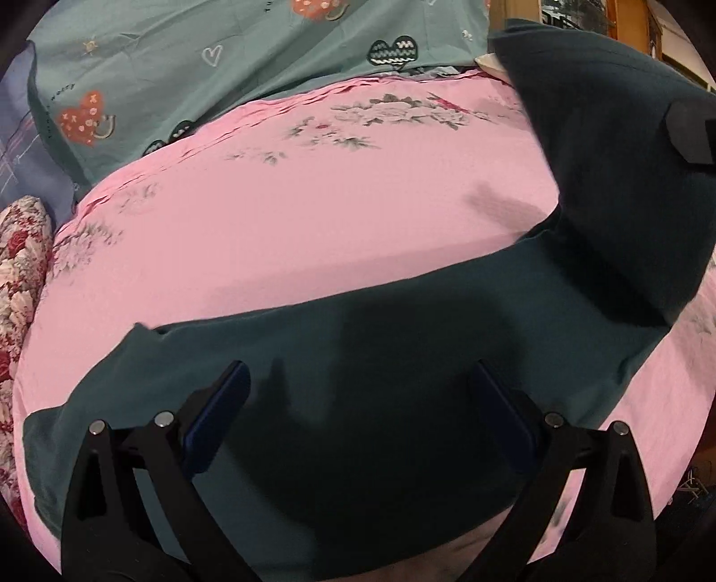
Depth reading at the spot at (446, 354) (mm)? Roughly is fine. around 141 mm
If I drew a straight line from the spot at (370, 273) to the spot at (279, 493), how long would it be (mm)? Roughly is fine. around 147 mm
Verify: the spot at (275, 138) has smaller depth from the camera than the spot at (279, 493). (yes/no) no
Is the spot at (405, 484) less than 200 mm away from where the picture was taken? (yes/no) yes
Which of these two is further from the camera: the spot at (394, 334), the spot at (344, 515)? the spot at (394, 334)
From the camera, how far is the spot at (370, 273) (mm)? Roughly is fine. around 187 mm
